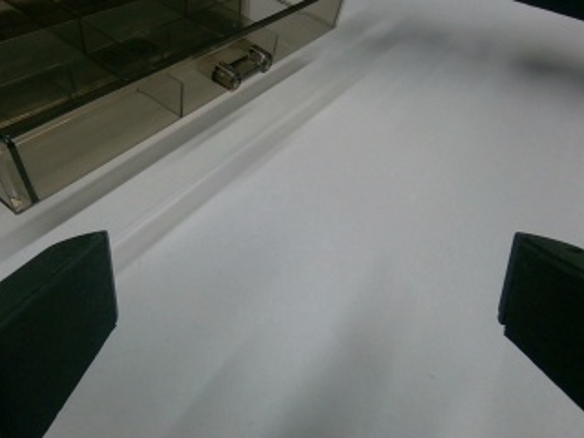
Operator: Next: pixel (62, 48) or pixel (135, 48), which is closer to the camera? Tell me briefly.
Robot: Pixel (62, 48).
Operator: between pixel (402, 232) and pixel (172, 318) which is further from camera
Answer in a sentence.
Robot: The more distant is pixel (402, 232).
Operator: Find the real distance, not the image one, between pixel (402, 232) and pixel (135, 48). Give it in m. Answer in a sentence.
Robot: I'd say 0.187 meters.
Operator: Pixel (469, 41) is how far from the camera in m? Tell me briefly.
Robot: Somewhere near 0.374 meters.
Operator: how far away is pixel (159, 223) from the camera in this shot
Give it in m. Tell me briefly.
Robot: 0.177 meters or so.
